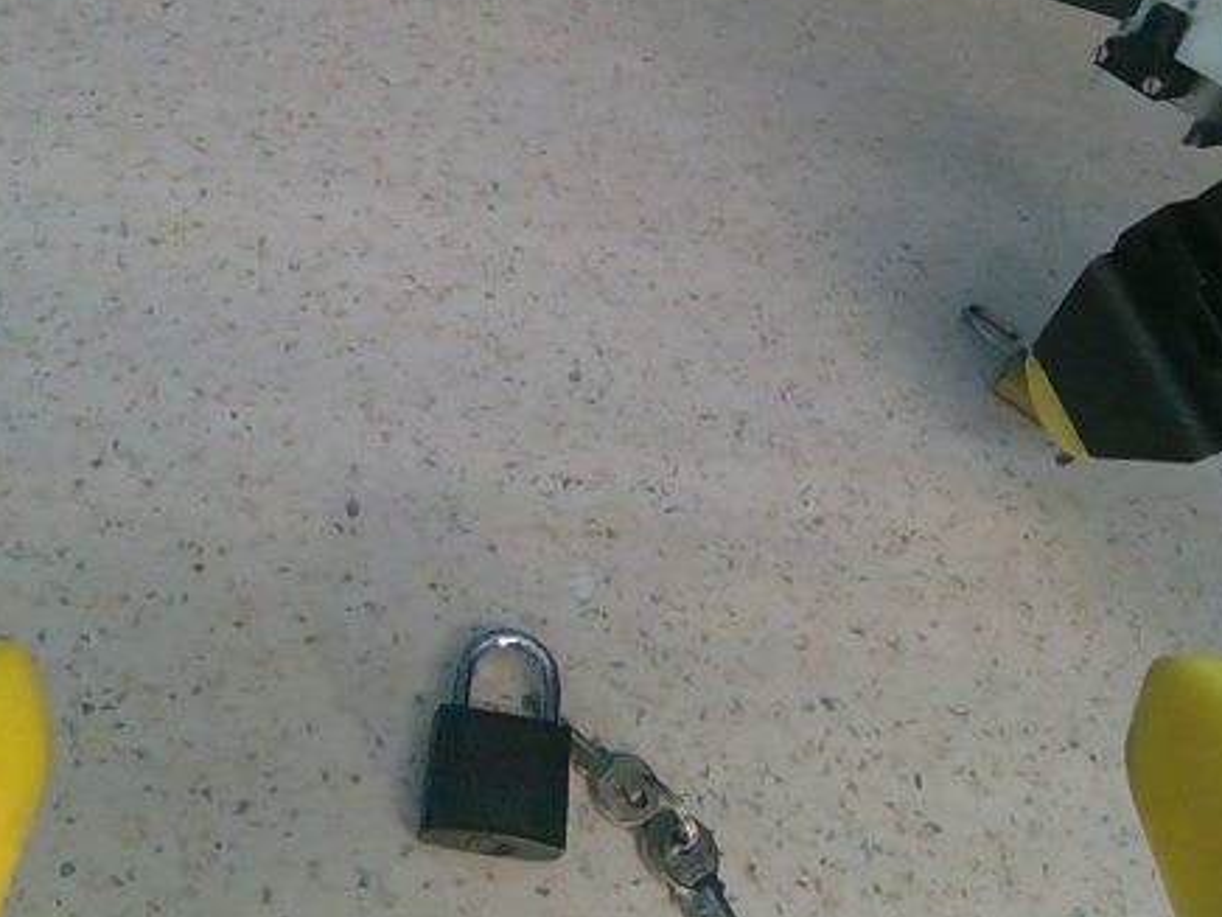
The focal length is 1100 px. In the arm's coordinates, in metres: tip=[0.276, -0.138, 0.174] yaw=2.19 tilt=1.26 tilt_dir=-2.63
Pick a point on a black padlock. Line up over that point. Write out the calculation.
Black padlock: pixel (500, 766)
Where the gripper would land: below the picture
Gap right in the picture ≈ 0.032 m
Gap up in the picture ≈ 0.056 m
Picture right, in the arm's axes = (cos(yaw), sin(yaw)) = (cos(2.19), sin(2.19)) = (-0.580, 0.814)
Picture up, in the arm's axes = (-sin(yaw), cos(yaw)) = (-0.814, -0.580)
Move = gap right · picture right + gap up · picture up = 0.032 · (-0.580, 0.814) + 0.056 · (-0.814, -0.580) = (-0.064, -0.006) m
Goal = tip + move = (0.276, -0.138) + (-0.064, -0.006) = (0.212, -0.144) m
Distance to move = √((-0.064)² + (-0.006)²) = 0.064 m
Lined up to begin with (within 0.02 m)? 0.064 ≥ 0.02, so no
